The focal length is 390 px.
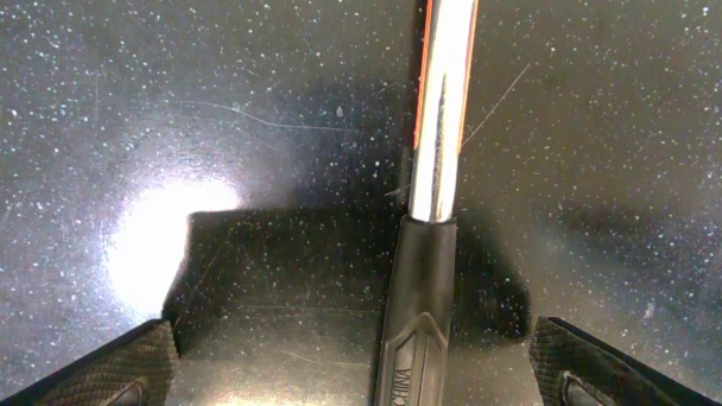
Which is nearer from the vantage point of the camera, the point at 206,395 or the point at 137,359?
the point at 137,359

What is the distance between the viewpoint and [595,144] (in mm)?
92

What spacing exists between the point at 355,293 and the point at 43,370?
3.21 inches

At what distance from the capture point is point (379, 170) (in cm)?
9.1

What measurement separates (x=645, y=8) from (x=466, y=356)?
0.092 metres

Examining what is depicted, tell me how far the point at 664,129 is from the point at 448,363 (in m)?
0.077

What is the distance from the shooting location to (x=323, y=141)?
0.291 feet

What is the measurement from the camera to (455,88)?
0.274 feet

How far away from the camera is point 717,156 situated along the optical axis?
0.094 metres

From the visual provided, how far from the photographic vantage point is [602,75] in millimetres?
89

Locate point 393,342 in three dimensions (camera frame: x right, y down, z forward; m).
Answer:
(0.008, 0.033, 0.093)

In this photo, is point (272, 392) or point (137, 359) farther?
point (272, 392)

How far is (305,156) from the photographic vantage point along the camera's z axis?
0.089 metres

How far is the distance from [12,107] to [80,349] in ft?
0.195

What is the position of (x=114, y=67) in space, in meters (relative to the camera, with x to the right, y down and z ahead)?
(-0.054, -0.030, 0.083)

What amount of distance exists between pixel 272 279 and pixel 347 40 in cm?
5.8

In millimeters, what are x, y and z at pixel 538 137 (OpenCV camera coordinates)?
(41, -15, 91)

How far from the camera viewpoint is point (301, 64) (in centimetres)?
8.5

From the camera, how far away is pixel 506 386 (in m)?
0.103

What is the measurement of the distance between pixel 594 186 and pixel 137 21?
0.362ft
